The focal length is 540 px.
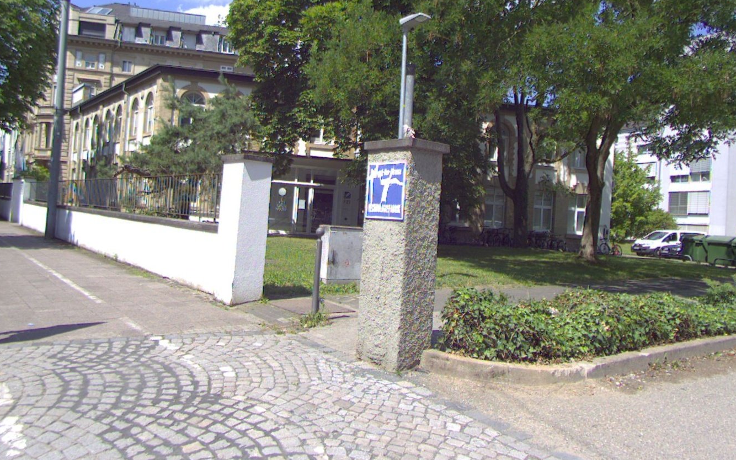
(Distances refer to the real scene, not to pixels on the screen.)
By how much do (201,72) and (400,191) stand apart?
24.9 meters

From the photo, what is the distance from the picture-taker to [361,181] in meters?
5.04

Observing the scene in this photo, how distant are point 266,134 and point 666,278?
13.7 meters

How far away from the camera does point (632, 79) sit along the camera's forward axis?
397 inches

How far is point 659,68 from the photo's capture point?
31.9ft

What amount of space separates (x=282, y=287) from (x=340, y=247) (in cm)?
127

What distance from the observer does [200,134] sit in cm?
2077

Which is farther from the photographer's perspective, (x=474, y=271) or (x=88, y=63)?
(x=88, y=63)

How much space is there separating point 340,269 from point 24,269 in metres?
5.28

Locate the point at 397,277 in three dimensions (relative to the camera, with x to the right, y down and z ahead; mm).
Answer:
(246, 388, 4752)

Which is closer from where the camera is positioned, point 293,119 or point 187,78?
point 293,119

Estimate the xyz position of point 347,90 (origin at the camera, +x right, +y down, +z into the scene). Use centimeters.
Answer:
(-57, -362, 1445)

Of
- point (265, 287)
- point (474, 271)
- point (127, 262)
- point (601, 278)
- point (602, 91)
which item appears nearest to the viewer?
point (265, 287)

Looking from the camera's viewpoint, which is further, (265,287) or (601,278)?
(601,278)

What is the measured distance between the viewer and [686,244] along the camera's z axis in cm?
2693

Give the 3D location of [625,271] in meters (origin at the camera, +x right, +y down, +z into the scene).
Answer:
(6.76, 1.02, 15.08)

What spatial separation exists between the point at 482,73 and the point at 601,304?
5517 millimetres

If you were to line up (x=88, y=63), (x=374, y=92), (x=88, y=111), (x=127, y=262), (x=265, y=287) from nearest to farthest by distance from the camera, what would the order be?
1. (x=265, y=287)
2. (x=127, y=262)
3. (x=374, y=92)
4. (x=88, y=111)
5. (x=88, y=63)

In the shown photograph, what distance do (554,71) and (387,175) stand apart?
21.3ft

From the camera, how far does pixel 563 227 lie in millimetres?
32270

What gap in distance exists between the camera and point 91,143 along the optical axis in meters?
36.0

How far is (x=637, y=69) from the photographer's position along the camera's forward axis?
31.6 ft

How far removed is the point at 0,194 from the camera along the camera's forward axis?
2545 centimetres
